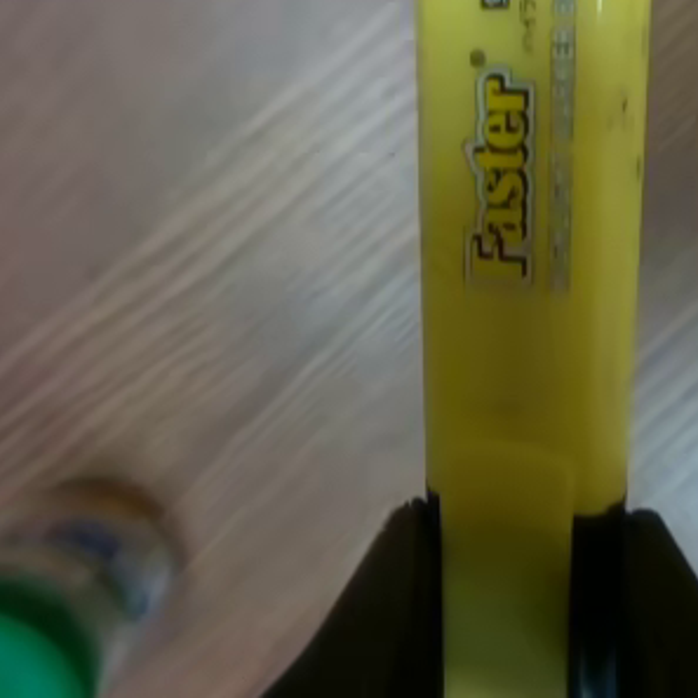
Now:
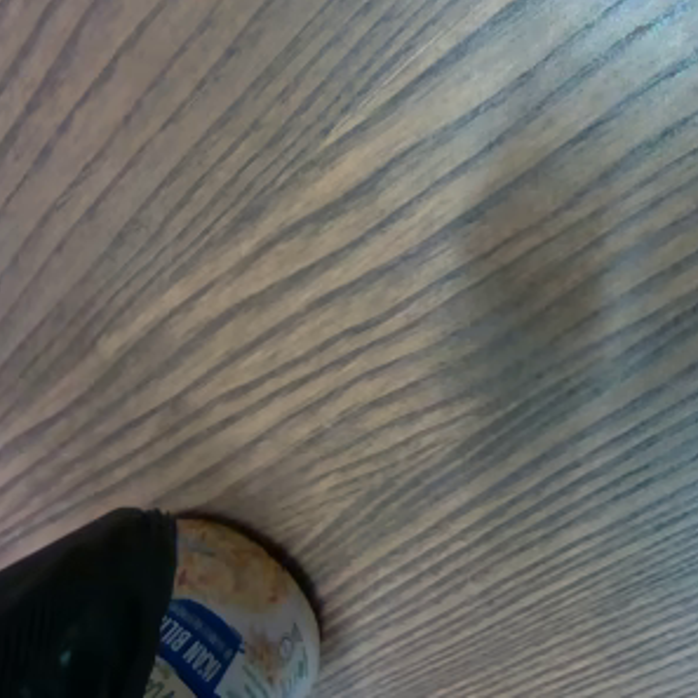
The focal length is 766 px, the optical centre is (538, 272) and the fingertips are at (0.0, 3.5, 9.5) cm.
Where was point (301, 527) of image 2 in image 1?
[148, 473]
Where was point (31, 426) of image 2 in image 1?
out of view
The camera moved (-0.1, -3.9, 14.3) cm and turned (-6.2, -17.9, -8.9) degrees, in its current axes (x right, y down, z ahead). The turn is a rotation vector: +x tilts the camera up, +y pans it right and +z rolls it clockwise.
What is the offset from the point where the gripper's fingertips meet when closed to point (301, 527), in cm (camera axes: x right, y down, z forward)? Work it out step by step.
Match in image 1: (148, 473)
Lens distortion: small
With the camera's turn undone = (148, 473) rotated by (6.2, 17.9, 8.9) degrees = (402, 333)
Shift in y = 333 - 527 = -194 px
Pixels from centre = 333 - 272 = 61 px
Depth = (focal length × move down - pixels from centre × move ahead) / shift = (766 × (-3.9) - 61 × 14.3) / (-194) = (-2987.4 - 872.3) / (-194) = -3859.7 / (-194) = 19.9 cm
Right of the camera = (x - centre x) × depth / focal length = (301 - 538) × 19.9 / 766 = -6.2 cm
Down from the camera = (y - centre y) × depth / focal length = (527 - 272) × 19.9 / 766 = 6.6 cm
From the fingertips = (right, down, depth) - fingertips = (-6.2, 6.6, 19.9) - (0.0, 3.5, 9.5) = (-6.2, 3.1, 10.4) cm
If I closed now, would that point be between the fingertips? no
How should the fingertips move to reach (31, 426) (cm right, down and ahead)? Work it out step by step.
Match in image 1: out of view, so can't triangulate
Depth by eye ≈ 22.2 cm
Right of the camera ≈ -14.9 cm
Down from the camera ≈ 4.5 cm
From the fingertips = (right, down, depth) - fingertips = (-14.9, 4.5, 22.2) - (0.0, 3.5, 9.5) = (-14.9, 1.0, 12.7) cm
If I closed now, would that point be between the fingertips? no
